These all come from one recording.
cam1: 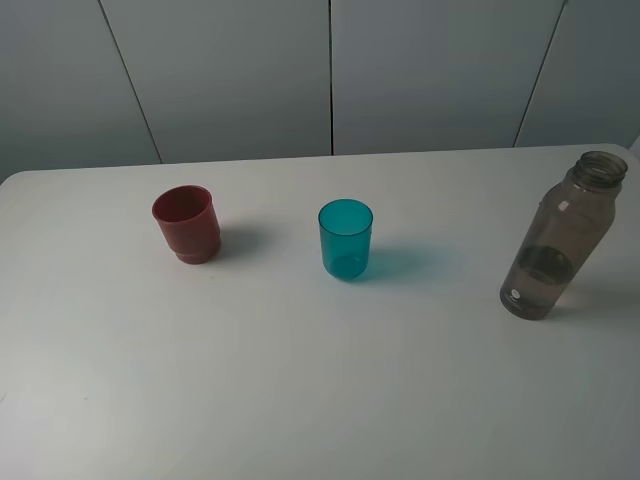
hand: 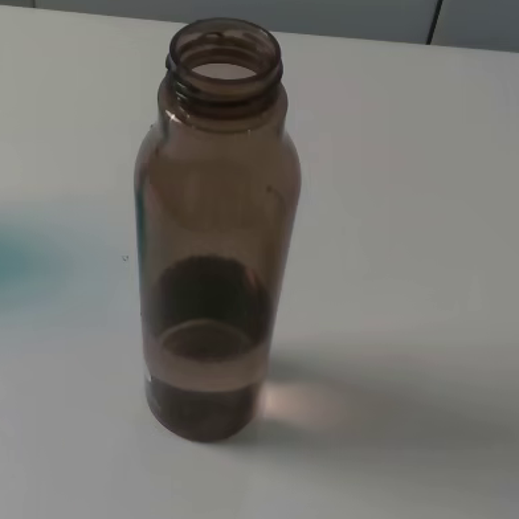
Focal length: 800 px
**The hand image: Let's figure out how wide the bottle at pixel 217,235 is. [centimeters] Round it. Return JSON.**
{"value_cm": 6}

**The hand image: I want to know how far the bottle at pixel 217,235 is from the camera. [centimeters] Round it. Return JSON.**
{"value_cm": 30}

